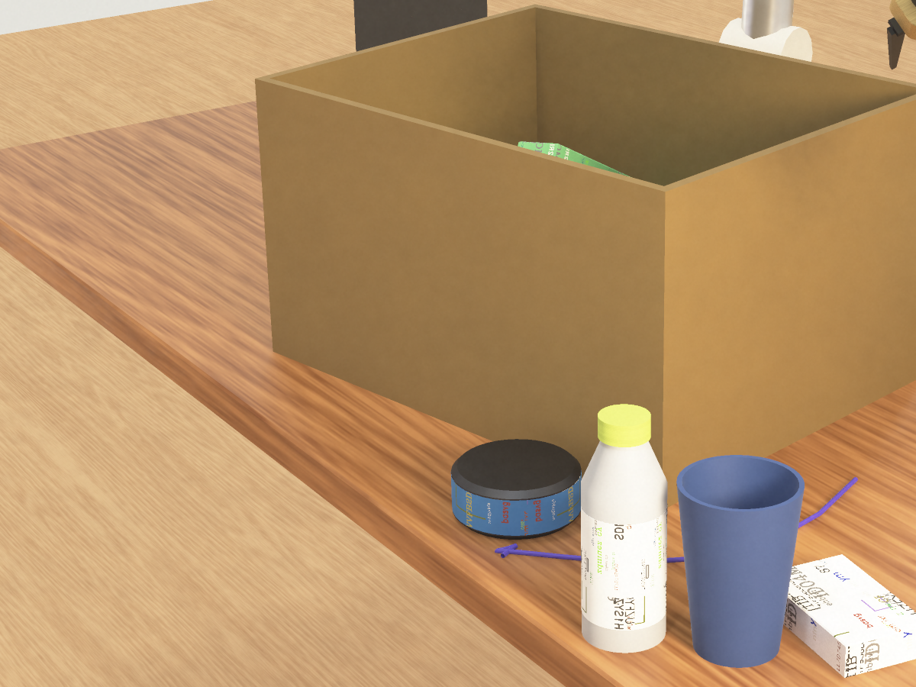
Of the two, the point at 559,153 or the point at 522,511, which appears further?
the point at 559,153

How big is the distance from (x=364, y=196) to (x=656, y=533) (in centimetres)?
42.2

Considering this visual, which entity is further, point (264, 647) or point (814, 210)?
point (264, 647)

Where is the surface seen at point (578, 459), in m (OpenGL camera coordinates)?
(0.082, -0.079, -1.435)

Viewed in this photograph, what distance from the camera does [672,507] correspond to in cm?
139.4

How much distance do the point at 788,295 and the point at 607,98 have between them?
35.5 centimetres

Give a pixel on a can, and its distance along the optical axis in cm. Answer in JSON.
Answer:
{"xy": [516, 488], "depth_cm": 134.7}

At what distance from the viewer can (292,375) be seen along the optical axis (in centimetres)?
161.2

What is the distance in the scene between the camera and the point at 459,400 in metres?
1.509

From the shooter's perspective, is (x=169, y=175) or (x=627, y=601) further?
(x=169, y=175)

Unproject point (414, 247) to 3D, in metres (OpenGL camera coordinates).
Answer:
(-0.030, 0.068, -1.495)

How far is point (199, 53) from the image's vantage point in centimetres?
563.2

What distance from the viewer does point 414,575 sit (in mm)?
2959

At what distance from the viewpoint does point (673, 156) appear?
1.690 m

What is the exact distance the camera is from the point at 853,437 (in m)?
1.484

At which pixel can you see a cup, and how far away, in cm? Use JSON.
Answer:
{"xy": [738, 554], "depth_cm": 117.1}

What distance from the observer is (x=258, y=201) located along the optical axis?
1998 millimetres

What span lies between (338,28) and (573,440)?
452.5 centimetres

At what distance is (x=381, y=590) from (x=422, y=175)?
5.016ft
